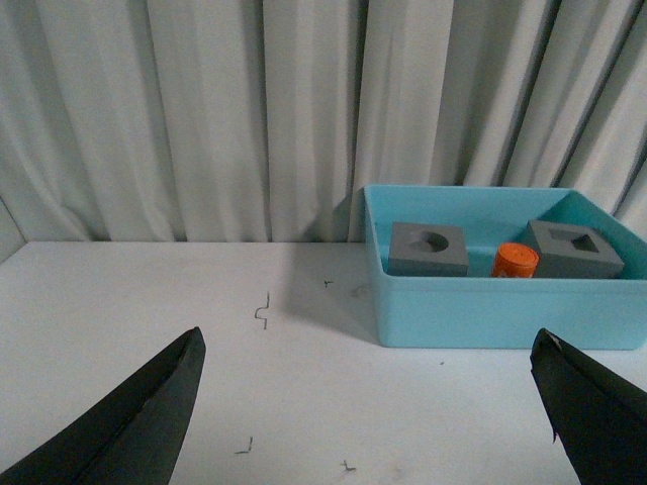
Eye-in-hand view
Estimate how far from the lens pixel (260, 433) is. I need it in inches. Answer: Estimated at 14.3 inches.
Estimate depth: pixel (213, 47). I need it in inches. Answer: Approximately 19.1 inches.
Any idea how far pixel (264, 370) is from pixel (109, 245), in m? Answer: About 0.369 metres apart.
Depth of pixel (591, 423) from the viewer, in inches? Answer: Around 3.2 inches.
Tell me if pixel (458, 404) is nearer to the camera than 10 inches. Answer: No
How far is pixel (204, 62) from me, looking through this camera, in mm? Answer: Pixel (204, 62) sits about 491 millimetres away.
